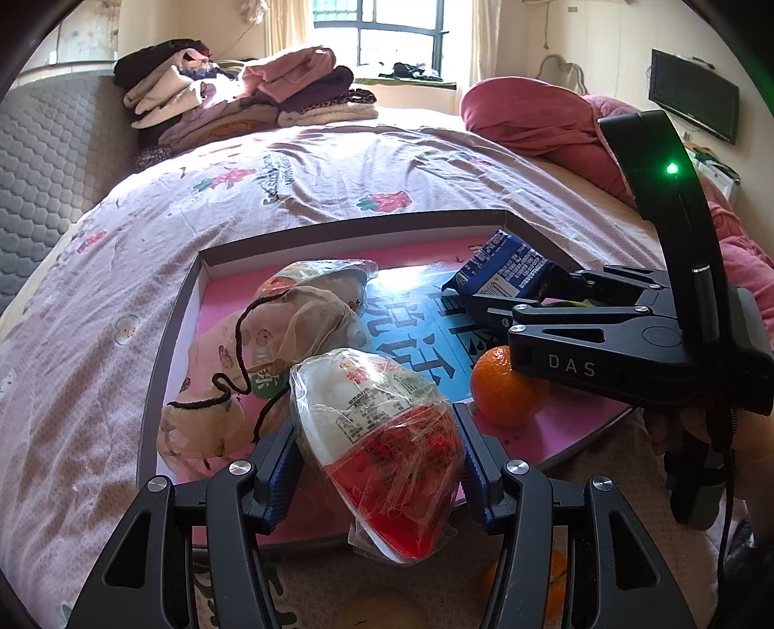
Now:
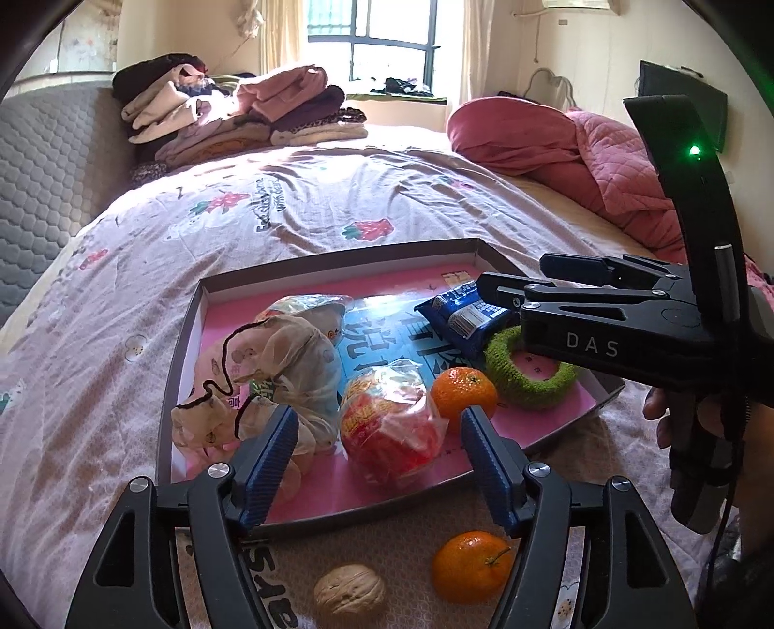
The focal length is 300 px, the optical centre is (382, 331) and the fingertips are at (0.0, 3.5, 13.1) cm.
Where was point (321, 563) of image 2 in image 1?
[341, 587]
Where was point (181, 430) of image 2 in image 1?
[169, 434]
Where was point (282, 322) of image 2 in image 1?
[304, 297]
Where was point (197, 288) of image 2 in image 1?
[195, 261]
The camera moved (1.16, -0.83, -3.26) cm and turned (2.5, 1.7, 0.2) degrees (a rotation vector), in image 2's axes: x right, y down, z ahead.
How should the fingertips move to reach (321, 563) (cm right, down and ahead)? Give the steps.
Match in image 1: (341, 587)
Lens distortion: too large to triangulate
Depth ≈ 11.5 cm
Right of the camera ≈ -3.1 cm
Down from the camera ≈ 11.6 cm
Offset = (right, down, depth) - fingertips = (-3.1, 11.6, 11.5) - (0.0, 3.5, 13.1) = (-3.1, 8.1, -1.6) cm
Is that point where the fingertips would close? no
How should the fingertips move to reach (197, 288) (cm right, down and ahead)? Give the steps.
Match in image 1: (195, 261)
Lens distortion: too large to triangulate
Depth ≈ 23.5 cm
Right of the camera ≈ -16.9 cm
Down from the camera ≈ -4.0 cm
Offset = (right, down, depth) - fingertips = (-16.9, -4.0, 23.5) - (0.0, 3.5, 13.1) = (-16.9, -7.5, 10.4) cm
Is that point where the fingertips would close? no
